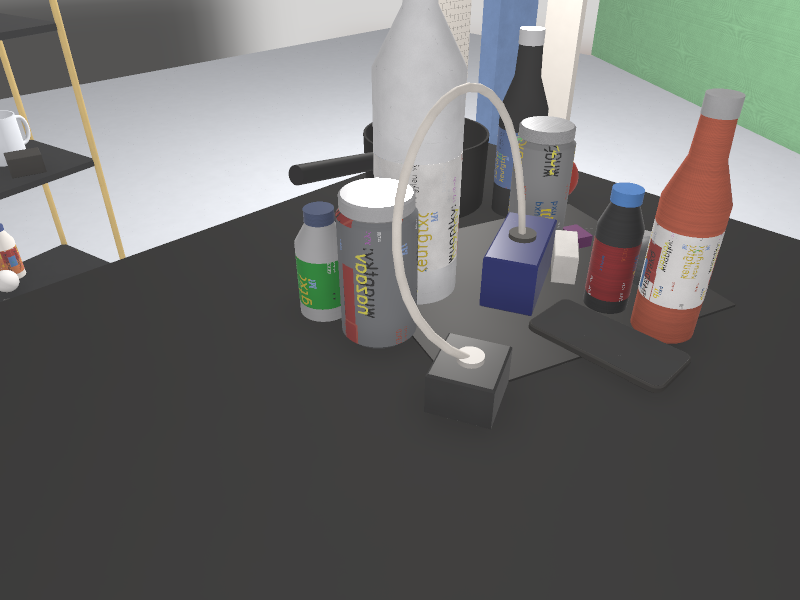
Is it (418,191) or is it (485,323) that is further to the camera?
(485,323)

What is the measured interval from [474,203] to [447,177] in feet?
0.864

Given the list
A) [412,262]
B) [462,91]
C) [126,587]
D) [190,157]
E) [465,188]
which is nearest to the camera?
[126,587]

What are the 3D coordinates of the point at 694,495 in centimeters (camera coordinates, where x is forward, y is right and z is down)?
(46.9, 21.6, 14.4)

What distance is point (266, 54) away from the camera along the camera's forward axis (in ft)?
17.503

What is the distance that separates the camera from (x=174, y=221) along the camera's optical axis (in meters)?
2.708

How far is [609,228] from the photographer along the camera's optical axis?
2.027 feet

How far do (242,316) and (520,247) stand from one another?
0.970 ft

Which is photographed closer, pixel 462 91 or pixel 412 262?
pixel 462 91

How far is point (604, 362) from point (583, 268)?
184mm

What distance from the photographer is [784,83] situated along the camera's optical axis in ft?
11.244

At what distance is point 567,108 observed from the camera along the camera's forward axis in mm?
3593

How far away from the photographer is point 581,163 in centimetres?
327.1

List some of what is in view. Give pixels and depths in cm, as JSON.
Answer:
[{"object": "jar", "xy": [373, 262], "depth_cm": 55.4}]

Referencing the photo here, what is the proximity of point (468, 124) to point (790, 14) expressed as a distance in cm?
334.6

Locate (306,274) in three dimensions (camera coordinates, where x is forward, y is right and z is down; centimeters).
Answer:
(62.8, -9.2, -2.5)

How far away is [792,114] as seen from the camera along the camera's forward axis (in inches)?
133.85

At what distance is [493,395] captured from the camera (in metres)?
0.500
